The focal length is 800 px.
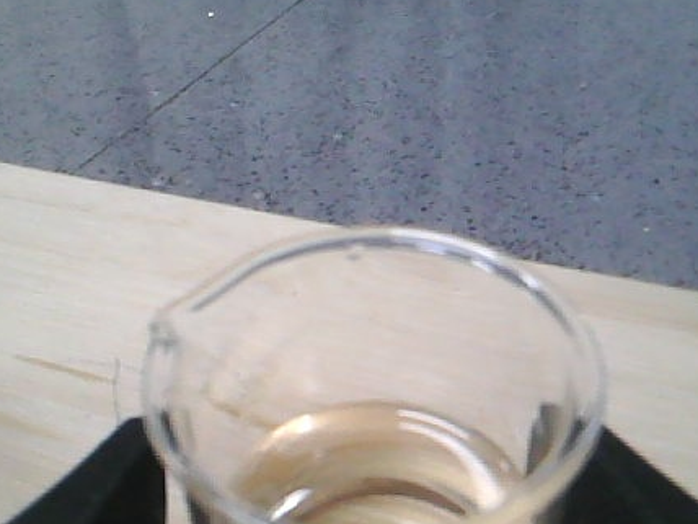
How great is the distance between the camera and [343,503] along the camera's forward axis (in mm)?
122

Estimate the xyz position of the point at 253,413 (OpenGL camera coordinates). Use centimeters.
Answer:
(-1.3, -2.1, -11.3)

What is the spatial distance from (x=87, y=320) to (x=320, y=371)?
0.302 feet

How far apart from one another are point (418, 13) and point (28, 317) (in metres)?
0.287

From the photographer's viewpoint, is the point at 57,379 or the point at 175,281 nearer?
the point at 57,379

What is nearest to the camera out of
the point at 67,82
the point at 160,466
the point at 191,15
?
the point at 160,466

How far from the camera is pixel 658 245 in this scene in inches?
9.34

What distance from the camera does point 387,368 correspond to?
118mm

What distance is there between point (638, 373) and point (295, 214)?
0.125 m

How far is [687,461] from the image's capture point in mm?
149

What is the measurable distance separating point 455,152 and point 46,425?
17.7 cm

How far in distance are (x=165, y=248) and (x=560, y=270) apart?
10.2 centimetres

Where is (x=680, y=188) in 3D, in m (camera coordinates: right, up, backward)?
(0.110, 0.024, -0.264)

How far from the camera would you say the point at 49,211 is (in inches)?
8.98

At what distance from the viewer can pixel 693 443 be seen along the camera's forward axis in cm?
15.3

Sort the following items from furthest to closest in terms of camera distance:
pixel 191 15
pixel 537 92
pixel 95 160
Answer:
pixel 191 15, pixel 537 92, pixel 95 160

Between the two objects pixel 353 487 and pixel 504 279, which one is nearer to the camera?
pixel 353 487

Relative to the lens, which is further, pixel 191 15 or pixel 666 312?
pixel 191 15

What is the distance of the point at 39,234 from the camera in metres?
0.219

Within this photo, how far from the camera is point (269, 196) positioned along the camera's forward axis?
267mm

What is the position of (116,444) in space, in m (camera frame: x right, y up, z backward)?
(-0.029, -0.023, -0.102)

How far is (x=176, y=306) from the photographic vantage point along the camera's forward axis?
185 millimetres

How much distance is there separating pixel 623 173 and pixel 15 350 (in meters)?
0.198
